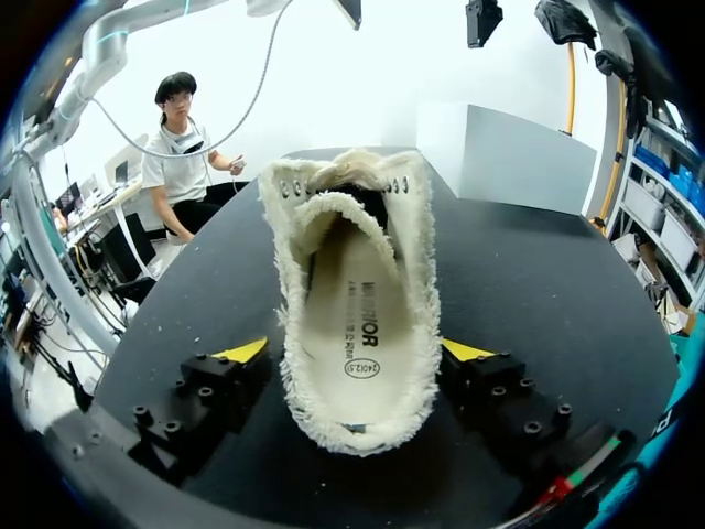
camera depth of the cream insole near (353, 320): 0.116m
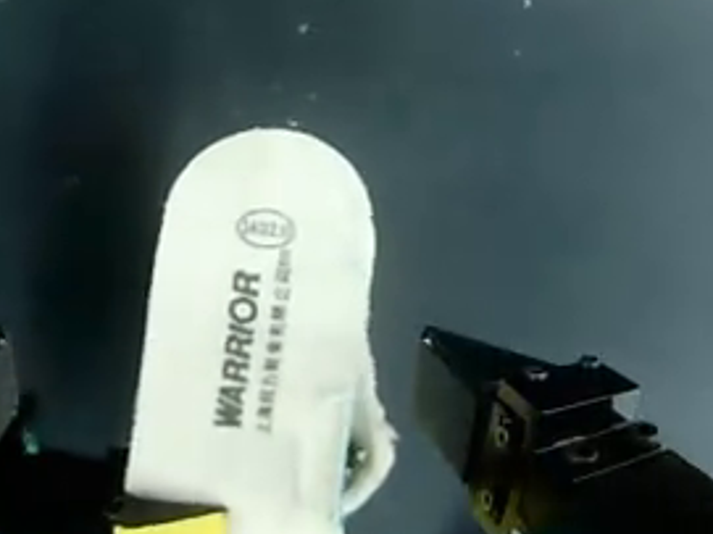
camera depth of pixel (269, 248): 0.165m
